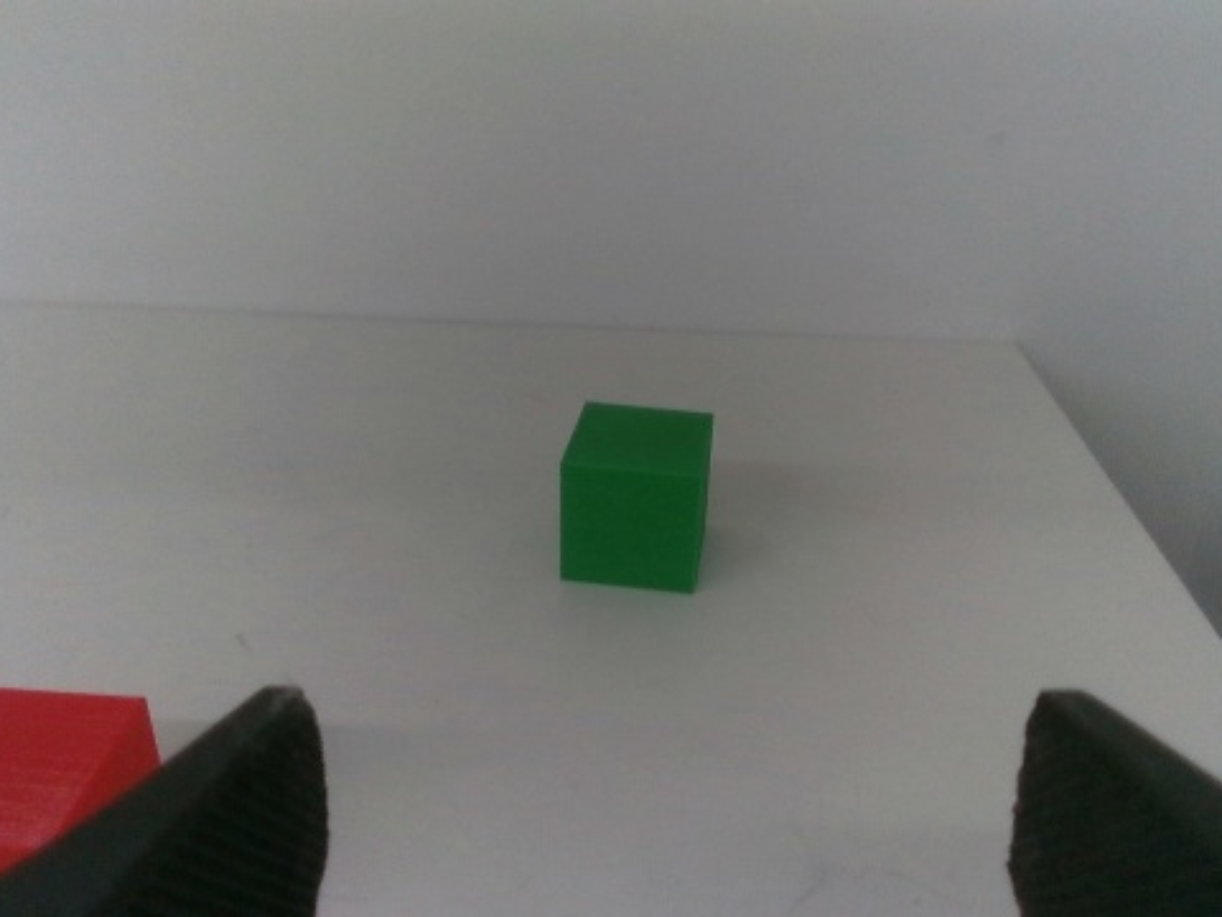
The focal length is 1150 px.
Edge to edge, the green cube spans 0.052 m.
